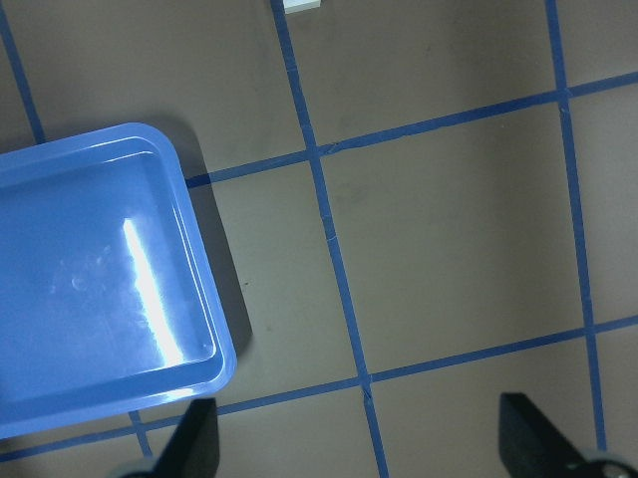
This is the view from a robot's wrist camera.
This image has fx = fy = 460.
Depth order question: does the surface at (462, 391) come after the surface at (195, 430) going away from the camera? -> Yes.
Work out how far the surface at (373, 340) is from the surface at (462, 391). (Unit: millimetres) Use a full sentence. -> The surface at (373, 340) and the surface at (462, 391) sit about 113 mm from each other.
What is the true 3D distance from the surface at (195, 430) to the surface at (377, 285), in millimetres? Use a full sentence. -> From the surface at (195, 430) to the surface at (377, 285) it is 353 mm.
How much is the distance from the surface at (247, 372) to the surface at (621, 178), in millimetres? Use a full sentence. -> Taking depth into account, the surface at (247, 372) and the surface at (621, 178) are 418 mm apart.
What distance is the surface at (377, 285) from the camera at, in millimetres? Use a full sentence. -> The range from the camera to the surface at (377, 285) is 466 mm.
